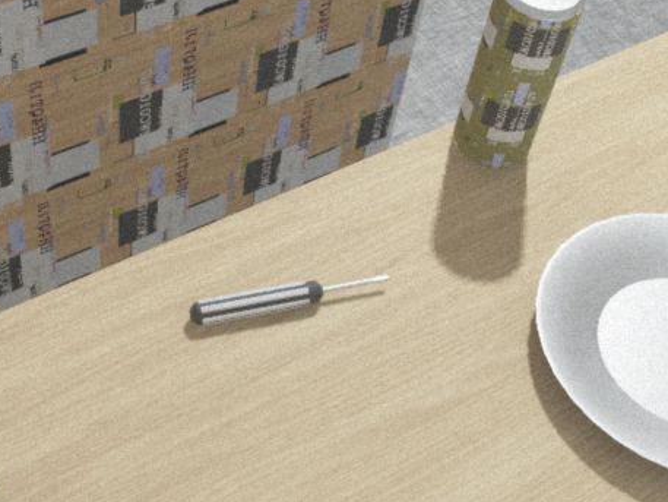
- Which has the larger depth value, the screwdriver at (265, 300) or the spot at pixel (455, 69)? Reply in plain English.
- When the screwdriver at (265, 300) and the spot at pixel (455, 69) are compared by camera distance, the farther is the spot at pixel (455, 69).
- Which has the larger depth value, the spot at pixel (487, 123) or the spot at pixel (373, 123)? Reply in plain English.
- When the spot at pixel (487, 123) and the spot at pixel (373, 123) are compared by camera distance, the farther is the spot at pixel (373, 123).
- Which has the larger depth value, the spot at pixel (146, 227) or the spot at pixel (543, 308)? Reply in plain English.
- When the spot at pixel (146, 227) and the spot at pixel (543, 308) are compared by camera distance, the farther is the spot at pixel (146, 227).
